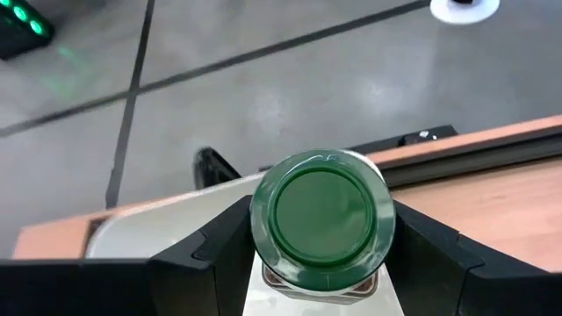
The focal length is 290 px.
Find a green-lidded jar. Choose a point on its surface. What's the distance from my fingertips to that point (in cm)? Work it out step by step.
Where the fingertips would meet: pixel (309, 210), depth: about 11.0 cm
Green-lidded jar: pixel (320, 219), depth: about 8.6 cm
Forward = object depth - fingertip depth = 8.6 - 11.0 = -2.4 cm
Right of the fingertips: about 0.1 cm
Down from the fingertips: about -0.2 cm
Straight-line distance = sqrt(forward^2 + right^2 + down^2) = sqrt((-2.4)^2 + 0.1^2 + (-0.2)^2) = 2.4 cm
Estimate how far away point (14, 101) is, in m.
2.167
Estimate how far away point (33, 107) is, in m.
2.054
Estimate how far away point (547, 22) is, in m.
1.234
